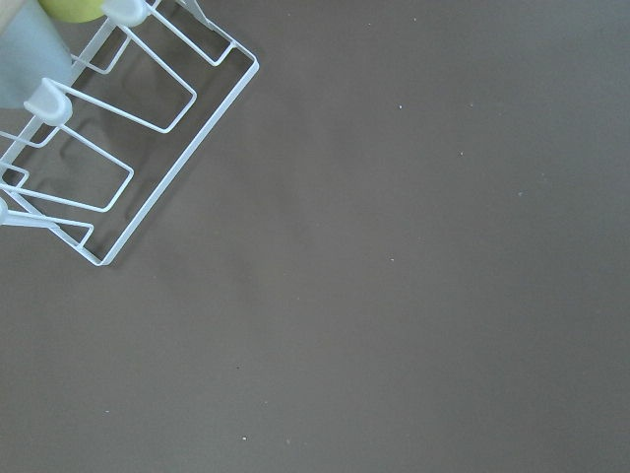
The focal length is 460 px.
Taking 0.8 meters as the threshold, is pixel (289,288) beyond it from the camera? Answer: Nope.
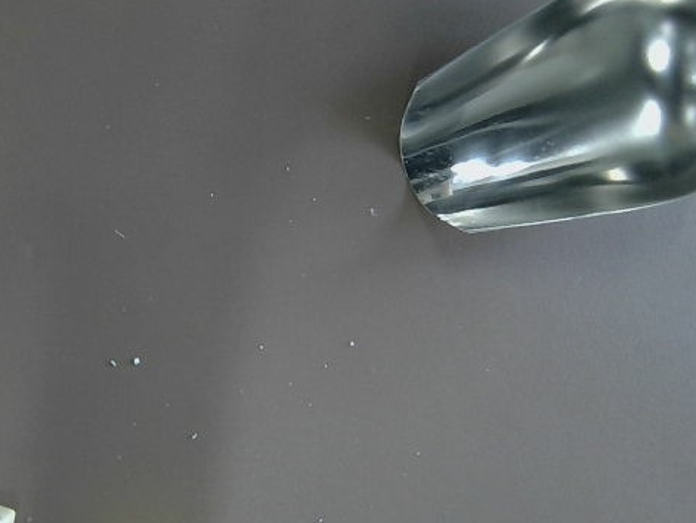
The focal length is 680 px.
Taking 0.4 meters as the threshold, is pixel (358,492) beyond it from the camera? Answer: Nope.
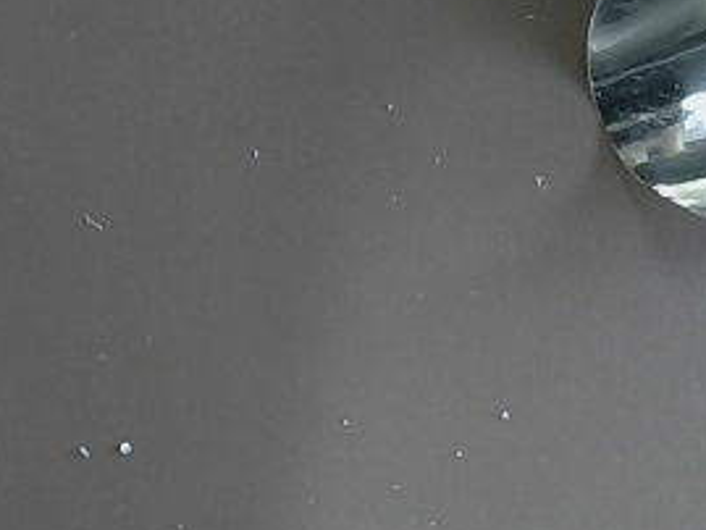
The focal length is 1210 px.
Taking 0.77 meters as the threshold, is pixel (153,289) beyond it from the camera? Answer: Nope.
